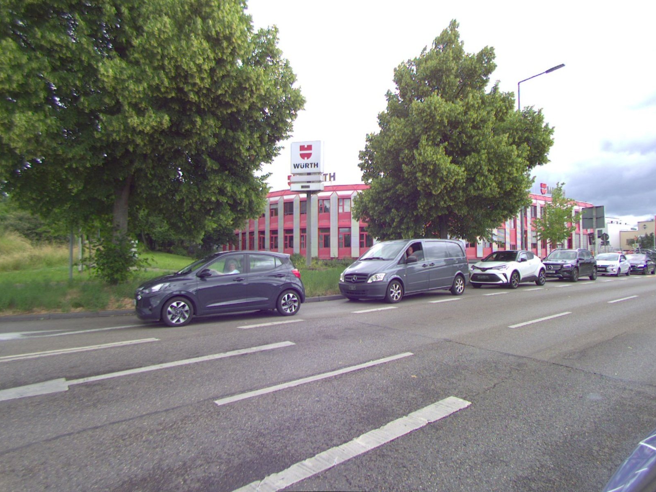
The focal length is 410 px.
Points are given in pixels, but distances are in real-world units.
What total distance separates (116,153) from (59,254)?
20.8 meters

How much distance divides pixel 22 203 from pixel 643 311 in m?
16.7

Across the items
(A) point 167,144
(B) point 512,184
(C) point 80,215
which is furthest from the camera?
(B) point 512,184

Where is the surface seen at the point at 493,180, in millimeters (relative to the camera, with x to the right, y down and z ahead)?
(6788, -2607, 16736)

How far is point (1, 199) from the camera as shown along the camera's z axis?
10.7 metres

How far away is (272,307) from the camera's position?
9.11m

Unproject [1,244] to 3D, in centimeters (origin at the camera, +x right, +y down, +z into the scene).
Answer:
(-2024, -12, 2517)

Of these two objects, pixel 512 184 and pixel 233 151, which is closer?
pixel 233 151

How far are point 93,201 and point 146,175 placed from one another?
1938 mm

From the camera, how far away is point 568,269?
20002mm

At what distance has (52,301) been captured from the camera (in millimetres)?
9956

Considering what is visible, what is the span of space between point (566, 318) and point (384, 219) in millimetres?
11104

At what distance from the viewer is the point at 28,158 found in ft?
33.5

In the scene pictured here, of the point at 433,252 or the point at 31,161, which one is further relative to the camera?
the point at 433,252

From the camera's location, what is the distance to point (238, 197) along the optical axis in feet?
40.1

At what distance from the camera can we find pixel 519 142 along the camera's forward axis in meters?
19.5

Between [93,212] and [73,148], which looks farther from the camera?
[93,212]

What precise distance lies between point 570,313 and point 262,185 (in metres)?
8.98

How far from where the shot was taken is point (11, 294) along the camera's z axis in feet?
32.4

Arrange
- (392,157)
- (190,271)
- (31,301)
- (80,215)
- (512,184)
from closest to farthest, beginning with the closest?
(190,271) < (31,301) < (80,215) < (512,184) < (392,157)

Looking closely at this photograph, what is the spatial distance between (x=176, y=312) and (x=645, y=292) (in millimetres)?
15124

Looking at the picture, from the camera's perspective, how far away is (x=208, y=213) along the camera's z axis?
1322cm

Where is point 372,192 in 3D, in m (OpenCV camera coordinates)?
(2.09, -2.43, 19.25)
